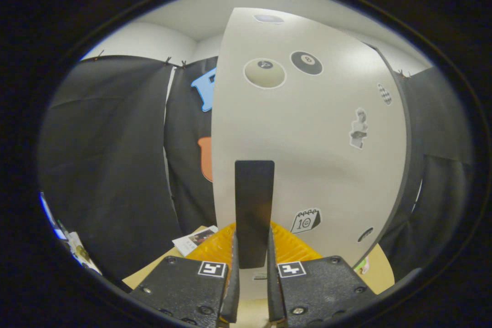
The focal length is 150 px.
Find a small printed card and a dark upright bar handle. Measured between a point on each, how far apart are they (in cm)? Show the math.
Small printed card: pixel (194, 239), depth ≈ 58.1 cm
Dark upright bar handle: pixel (254, 200), depth ≈ 12.5 cm
Difference across the image ≈ 43.1 cm
Depth difference = 58.1 − 12.5 = 45.6 cm
Total distance = √(difference across the image² + depth difference²) = √(43.1² + 45.6²) = 62.7 cm
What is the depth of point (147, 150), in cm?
75.0
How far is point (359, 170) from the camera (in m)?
0.176
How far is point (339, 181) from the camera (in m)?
0.177
